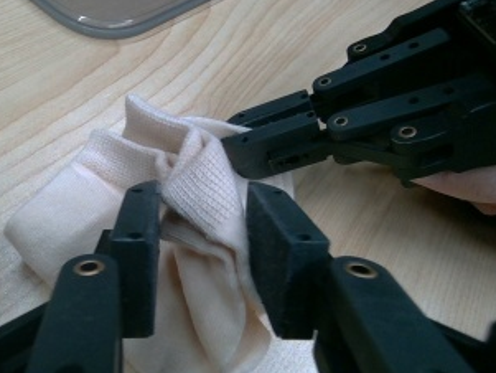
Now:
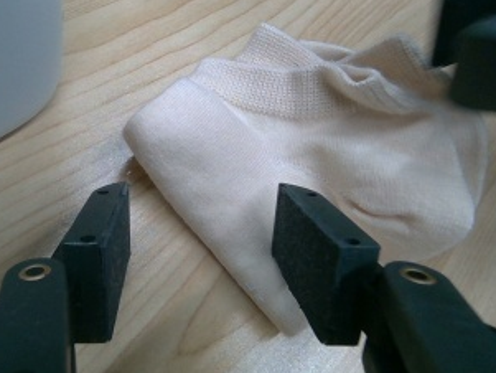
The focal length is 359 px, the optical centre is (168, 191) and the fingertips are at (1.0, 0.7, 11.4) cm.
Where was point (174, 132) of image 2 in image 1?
[54, 229]
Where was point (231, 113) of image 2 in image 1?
[113, 197]
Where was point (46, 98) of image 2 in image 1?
out of view
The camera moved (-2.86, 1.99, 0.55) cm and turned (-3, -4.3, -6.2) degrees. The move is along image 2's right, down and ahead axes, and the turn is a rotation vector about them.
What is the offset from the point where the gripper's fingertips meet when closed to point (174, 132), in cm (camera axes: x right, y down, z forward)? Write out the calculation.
In image 1: (54, 229)
Lens distortion: small
With the camera's turn undone = (54, 229) rotated by (3, 4.3, 6.2) degrees = (81, 199)
Shift in x = 81 - 174 = -93 px
Pixels from centre = 81 - 168 = -87 px
Depth = (focal length * move right - pixels from centre * move ahead) / shift = (359 * (-2.86) - (-87) * 0.55) / (-93) = (-1026.74 - (-47.85)) / (-93) = -978.89 / (-93) = 10.5 cm
Right of the camera = (x - centre x) * depth / focal length = (174 - 168) * 10.5 / 359 = 0.2 cm
Down from the camera = (y - centre y) * depth / focal length = (132 - 191) * 10.5 / 359 = -1.7 cm
From the fingertips = (right, down, depth) - fingertips = (0.2, -1.7, 10.5) - (1.0, 0.7, 11.4) = (-0.8, -2.4, -0.9) cm
Between the fingers? no
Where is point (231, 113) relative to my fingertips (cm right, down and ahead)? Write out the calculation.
In image 1: (113, 197)
Lens distortion: small
With the camera's turn undone = (113, 197) rotated by (3, 4.3, 6.2) degrees = (141, 174)
Shift in x = 141 - 231 = -90 px
Pixels from centre = 141 - 168 = -27 px
Depth = (focal length * move right - pixels from centre * move ahead) / shift = (359 * (-2.86) - (-27) * 0.55) / (-90) = (-1026.74 - (-14.85)) / (-90) = -1011.89 / (-90) = 11.2 cm
Right of the camera = (x - centre x) * depth / focal length = (231 - 168) * 11.2 / 359 = 2.0 cm
Down from the camera = (y - centre y) * depth / focal length = (113 - 191) * 11.2 / 359 = -2.4 cm
From the fingertips = (right, down, depth) - fingertips = (2.0, -2.4, 11.2) - (1.0, 0.7, 11.4) = (1.0, -3.1, -0.2) cm
Between the fingers? no
